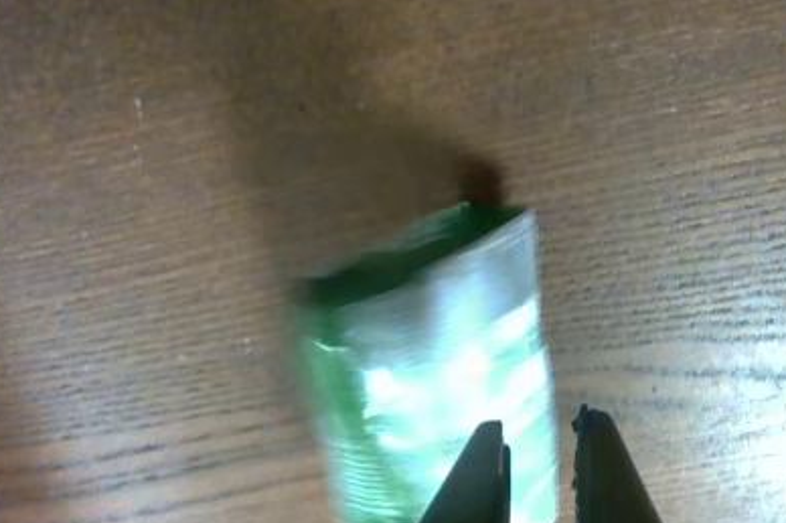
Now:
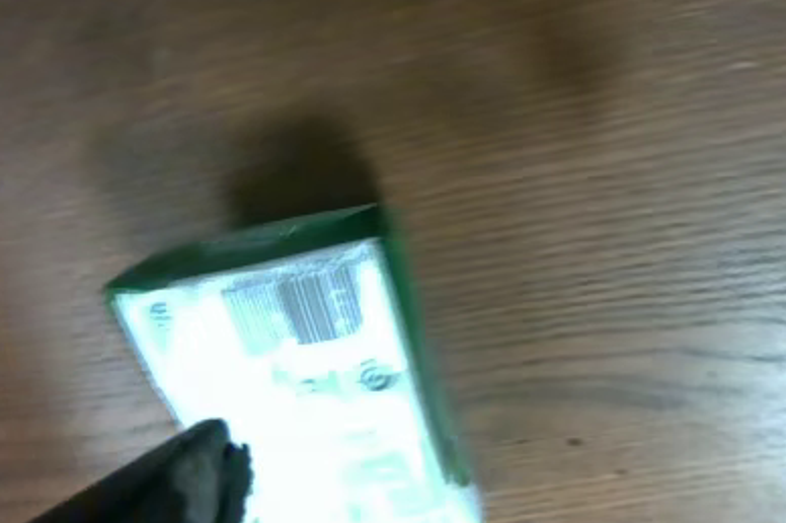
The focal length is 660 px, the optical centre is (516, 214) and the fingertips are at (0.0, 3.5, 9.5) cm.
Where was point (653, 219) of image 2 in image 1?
[596, 248]
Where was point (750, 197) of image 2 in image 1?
[679, 227]
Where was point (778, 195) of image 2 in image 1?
[704, 225]
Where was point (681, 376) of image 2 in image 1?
[626, 391]
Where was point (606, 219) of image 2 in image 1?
[554, 249]
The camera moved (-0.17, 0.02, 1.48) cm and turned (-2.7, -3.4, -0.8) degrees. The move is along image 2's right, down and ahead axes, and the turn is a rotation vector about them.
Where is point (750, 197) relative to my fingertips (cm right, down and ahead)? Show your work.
Same point in image 1: (679, 227)
Lens distortion: small
Without the rotation = (679, 227) rotated by (2.7, 3.4, 0.8) degrees = (721, 198)
Disparity in x = 721 - 750 = -29 px
Pixels from centre = 721 - 516 = 205 px
Depth = (focal length * move right - pixels from centre * move ahead) / disparity = (660 * (-0.17) - 205 * 1.48) / (-29) = (-112.2 - 303.4) / (-29) = -415.6 / (-29) = 14.3 cm
Right of the camera = (x - centre x) * depth / focal length = (750 - 516) * 14.3 / 660 = 5.1 cm
Down from the camera = (y - centre y) * depth / focal length = (197 - 214) * 14.3 / 660 = -0.4 cm
Offset = (right, down, depth) - fingertips = (5.1, -0.4, 14.3) - (0.0, 3.5, 9.5) = (5.1, -3.9, 4.8) cm
Between the fingers? no
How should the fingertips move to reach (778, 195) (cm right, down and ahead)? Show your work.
Same point in image 1: (704, 225)
Lens distortion: small
Without the rotation = (704, 225) rotated by (2.7, 3.4, 0.8) degrees = (747, 197)
Disparity in x = 747 - 778 = -31 px
Pixels from centre = 747 - 516 = 231 px
Depth = (focal length * move right - pixels from centre * move ahead) / disparity = (660 * (-0.17) - 231 * 1.48) / (-31) = (-112.2 - 341.88) / (-31) = -454.08 / (-31) = 14.6 cm
Right of the camera = (x - centre x) * depth / focal length = (778 - 516) * 14.6 / 660 = 5.8 cm
Down from the camera = (y - centre y) * depth / focal length = (195 - 214) * 14.6 / 660 = -0.4 cm
Offset = (right, down, depth) - fingertips = (5.8, -0.4, 14.6) - (0.0, 3.5, 9.5) = (5.8, -3.9, 5.1) cm
Between the fingers? no
